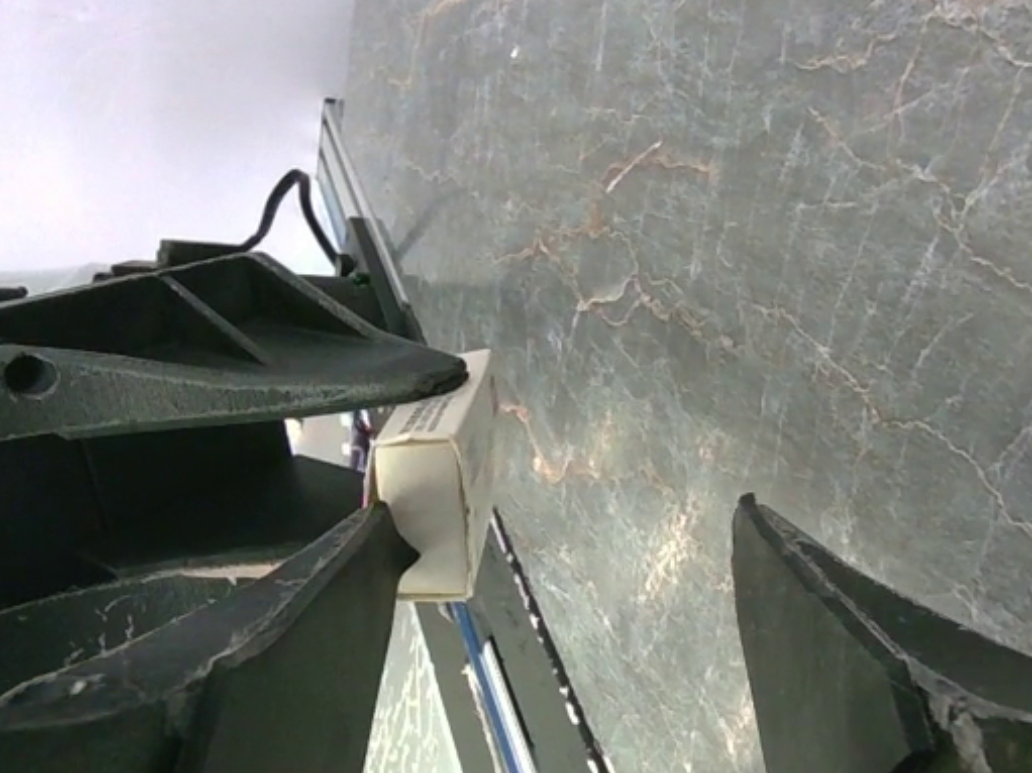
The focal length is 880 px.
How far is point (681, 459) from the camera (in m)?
0.230
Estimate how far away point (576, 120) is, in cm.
28.9
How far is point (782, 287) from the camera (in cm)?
19.2
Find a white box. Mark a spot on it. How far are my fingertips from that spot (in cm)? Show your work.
Where the fingertips would meet: pixel (561, 521), depth ≈ 15.0 cm
White box: pixel (429, 465), depth ≈ 14.6 cm
Ahead = object depth - fingertip depth = 14.6 - 15.0 = -0.4 cm
Right of the fingertips ≈ -2.2 cm
Down from the fingertips ≈ -1.0 cm
Distance = sqrt(ahead^2 + right^2 + down^2) = sqrt((-0.4)^2 + (-2.2)^2 + (-1.0)^2) = 2.4 cm
